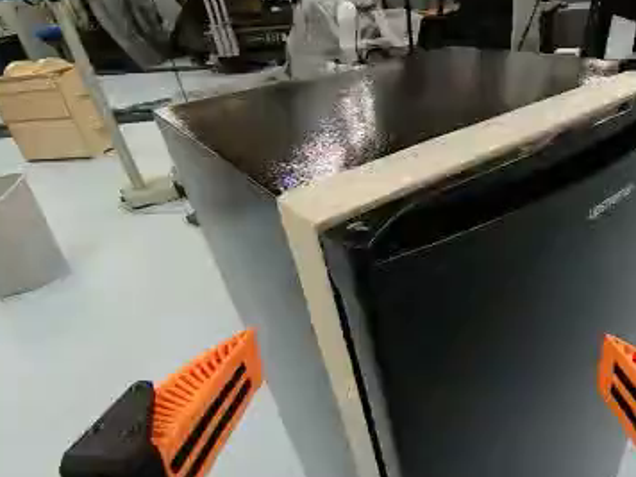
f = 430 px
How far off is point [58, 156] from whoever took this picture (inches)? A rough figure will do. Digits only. 142
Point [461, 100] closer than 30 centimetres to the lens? No.
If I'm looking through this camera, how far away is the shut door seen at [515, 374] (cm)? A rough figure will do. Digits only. 33
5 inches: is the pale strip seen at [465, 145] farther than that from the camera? Yes.
